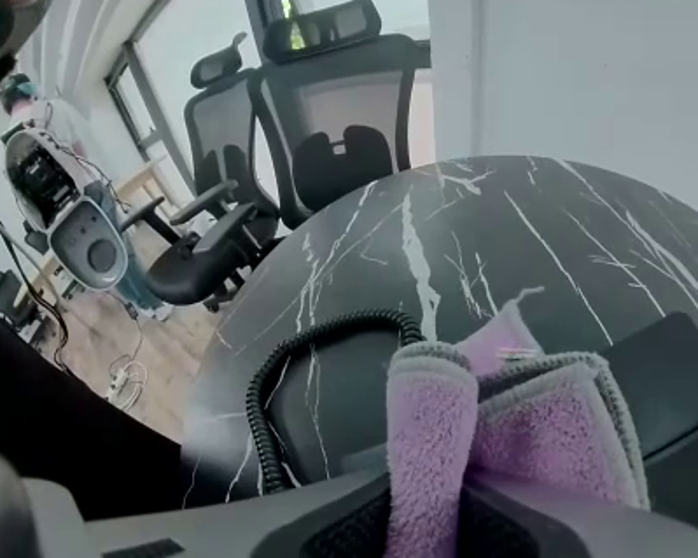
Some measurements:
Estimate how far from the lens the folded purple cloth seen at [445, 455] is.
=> 7.2 cm
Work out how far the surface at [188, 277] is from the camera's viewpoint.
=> 90.7 cm
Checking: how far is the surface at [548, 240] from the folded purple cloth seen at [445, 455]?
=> 27.6 cm
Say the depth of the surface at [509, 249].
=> 24.7 cm
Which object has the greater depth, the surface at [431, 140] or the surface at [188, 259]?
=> the surface at [188, 259]
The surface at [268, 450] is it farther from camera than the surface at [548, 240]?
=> no
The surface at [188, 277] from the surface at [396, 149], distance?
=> 78.8 cm
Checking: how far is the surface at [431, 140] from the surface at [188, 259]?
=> 96.5 cm
